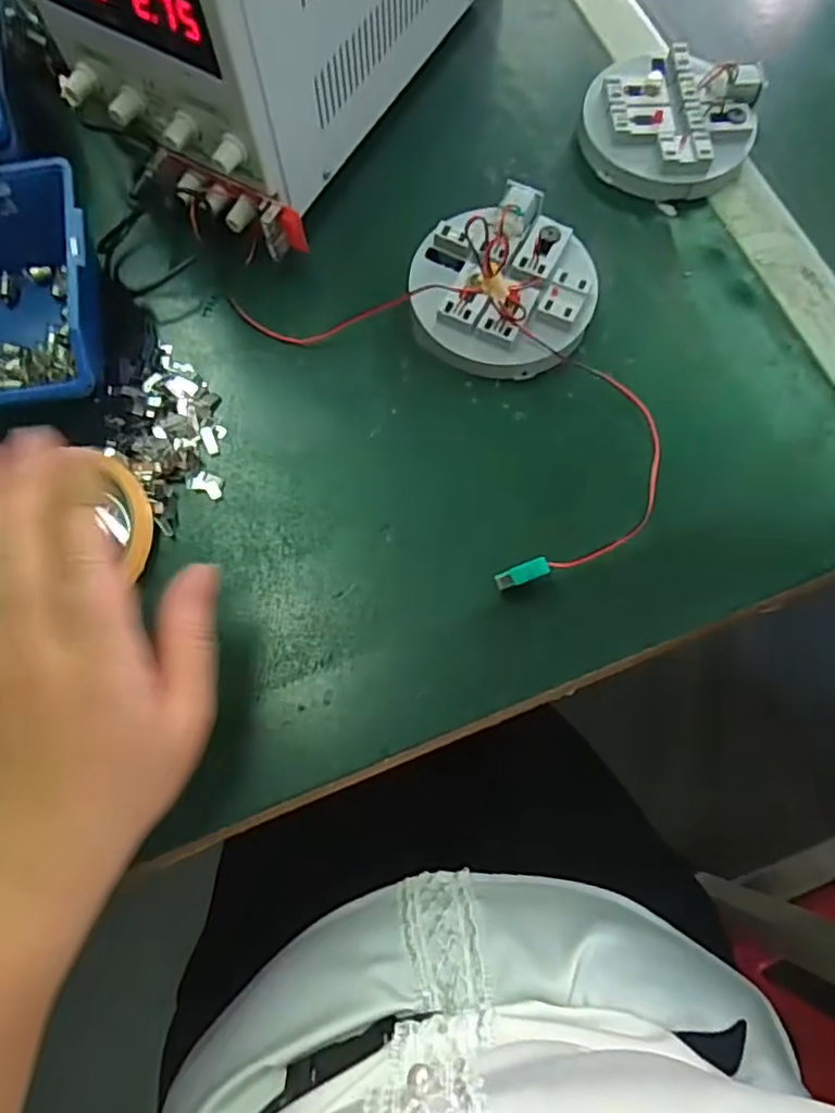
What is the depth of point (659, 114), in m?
0.39
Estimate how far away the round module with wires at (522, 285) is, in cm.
36.9
